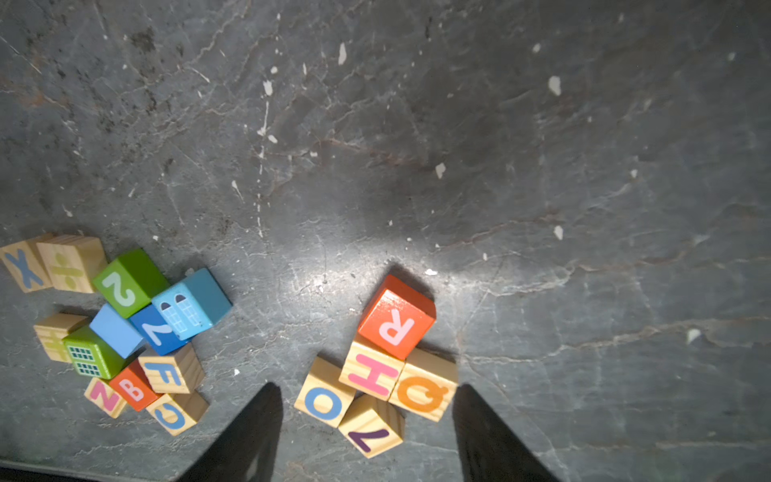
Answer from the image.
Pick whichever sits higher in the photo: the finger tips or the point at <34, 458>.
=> The finger tips
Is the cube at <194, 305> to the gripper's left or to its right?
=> Left
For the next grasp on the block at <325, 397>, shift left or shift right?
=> Left
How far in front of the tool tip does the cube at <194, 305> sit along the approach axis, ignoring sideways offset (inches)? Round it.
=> Approx. 2 in
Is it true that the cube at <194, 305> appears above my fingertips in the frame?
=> Yes
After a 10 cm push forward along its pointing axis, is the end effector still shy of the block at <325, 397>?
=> No
